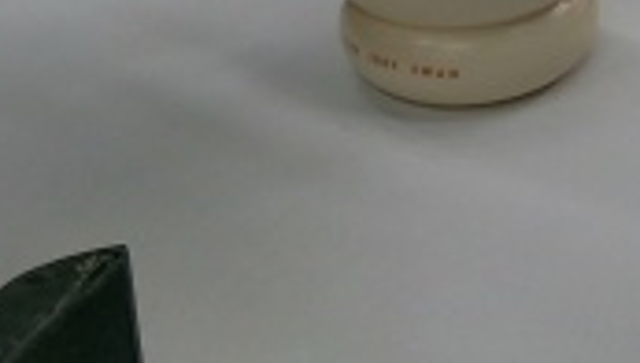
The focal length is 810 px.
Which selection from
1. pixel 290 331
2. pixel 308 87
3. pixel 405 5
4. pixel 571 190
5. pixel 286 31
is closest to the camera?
pixel 290 331

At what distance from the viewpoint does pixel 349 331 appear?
0.732 ft

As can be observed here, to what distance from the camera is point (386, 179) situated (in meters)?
0.276

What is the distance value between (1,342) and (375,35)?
0.792 ft

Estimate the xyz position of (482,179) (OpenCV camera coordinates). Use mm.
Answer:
(55, -1, 267)

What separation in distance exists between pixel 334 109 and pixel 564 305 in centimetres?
13.6

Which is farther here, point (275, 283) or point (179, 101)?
point (179, 101)

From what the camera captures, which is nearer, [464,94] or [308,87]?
[464,94]

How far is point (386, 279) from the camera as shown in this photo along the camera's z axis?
236mm

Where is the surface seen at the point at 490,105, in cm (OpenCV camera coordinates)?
(6.5, -2.9, 30.1)

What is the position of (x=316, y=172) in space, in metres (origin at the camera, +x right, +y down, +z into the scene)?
(0.000, -0.003, 0.287)

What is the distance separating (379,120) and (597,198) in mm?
93

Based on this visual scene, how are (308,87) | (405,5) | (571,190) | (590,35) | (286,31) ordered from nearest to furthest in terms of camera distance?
(571,190), (405,5), (590,35), (308,87), (286,31)

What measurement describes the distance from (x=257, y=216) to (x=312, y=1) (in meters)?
0.164

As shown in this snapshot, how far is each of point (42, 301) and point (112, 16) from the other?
0.369 m

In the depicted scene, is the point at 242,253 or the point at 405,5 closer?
the point at 242,253

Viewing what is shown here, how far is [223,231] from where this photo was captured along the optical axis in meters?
0.269

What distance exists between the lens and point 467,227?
0.815 feet

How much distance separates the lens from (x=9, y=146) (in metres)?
0.340

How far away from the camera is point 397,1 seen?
27.9cm

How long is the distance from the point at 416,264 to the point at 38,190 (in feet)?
0.489

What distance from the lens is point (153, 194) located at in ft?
0.963

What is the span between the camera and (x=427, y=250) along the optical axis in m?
0.244
